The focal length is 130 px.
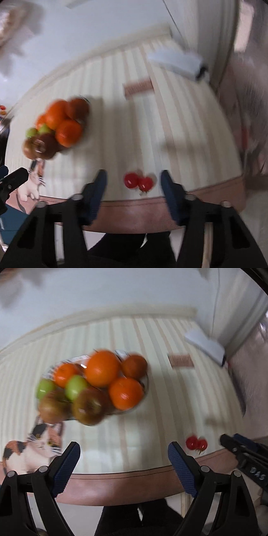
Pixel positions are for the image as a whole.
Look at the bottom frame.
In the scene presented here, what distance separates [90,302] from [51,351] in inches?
8.38

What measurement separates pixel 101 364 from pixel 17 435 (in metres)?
0.317

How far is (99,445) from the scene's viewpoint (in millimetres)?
244

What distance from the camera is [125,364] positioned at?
0.232m

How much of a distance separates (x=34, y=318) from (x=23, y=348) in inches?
6.15

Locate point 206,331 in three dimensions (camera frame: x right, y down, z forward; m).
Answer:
(0.307, -0.291, 0.401)

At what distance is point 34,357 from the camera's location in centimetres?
32.7

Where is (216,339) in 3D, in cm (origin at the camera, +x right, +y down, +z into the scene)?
(32.7, -24.6, 37.3)

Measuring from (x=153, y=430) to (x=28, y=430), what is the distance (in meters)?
0.322

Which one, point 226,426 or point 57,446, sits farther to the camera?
point 226,426

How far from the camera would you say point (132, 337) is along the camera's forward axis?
34.8cm

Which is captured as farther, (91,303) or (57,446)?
(91,303)

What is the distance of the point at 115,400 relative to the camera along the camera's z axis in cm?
21.6

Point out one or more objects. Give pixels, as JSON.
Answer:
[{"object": "glass bowl", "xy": [145, 383]}]

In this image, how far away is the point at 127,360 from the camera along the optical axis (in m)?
0.231

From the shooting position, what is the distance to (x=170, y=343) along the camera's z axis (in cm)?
34.6

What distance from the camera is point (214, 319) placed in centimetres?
34.0

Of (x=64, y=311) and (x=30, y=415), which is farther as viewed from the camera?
(x=64, y=311)
